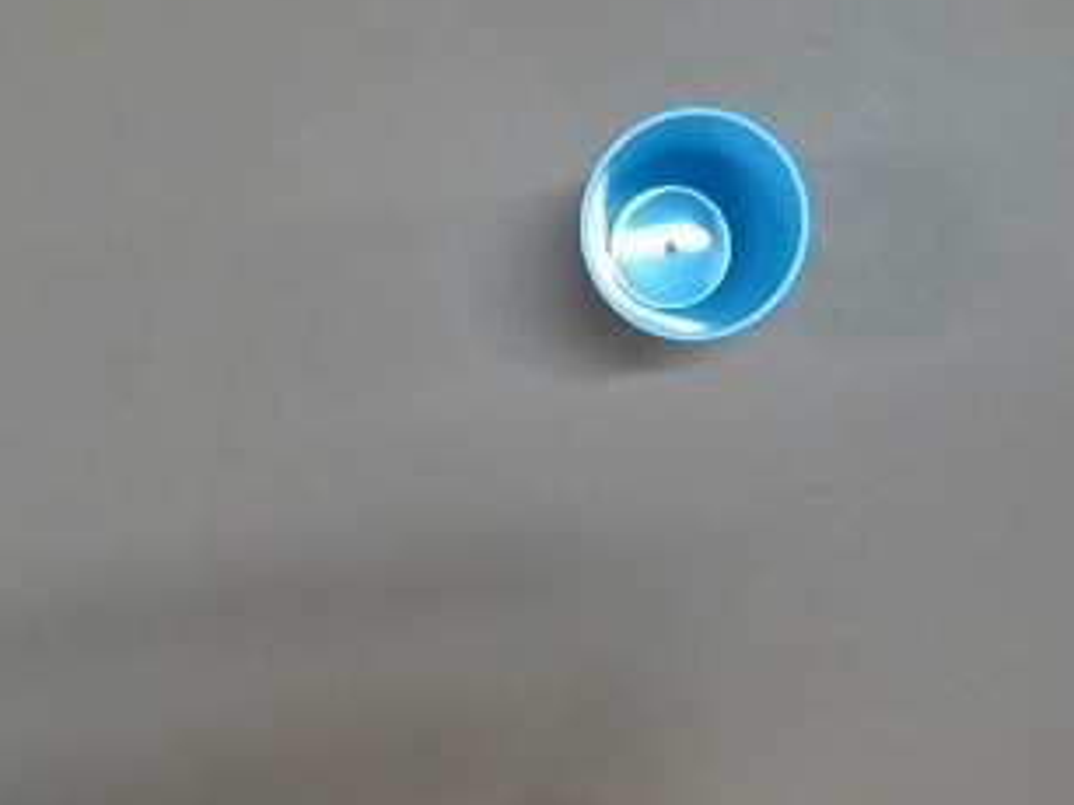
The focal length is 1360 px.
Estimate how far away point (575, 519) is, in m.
0.612
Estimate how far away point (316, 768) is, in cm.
63.6
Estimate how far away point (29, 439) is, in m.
0.616
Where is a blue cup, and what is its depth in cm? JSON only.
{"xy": [694, 201], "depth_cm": 57.8}
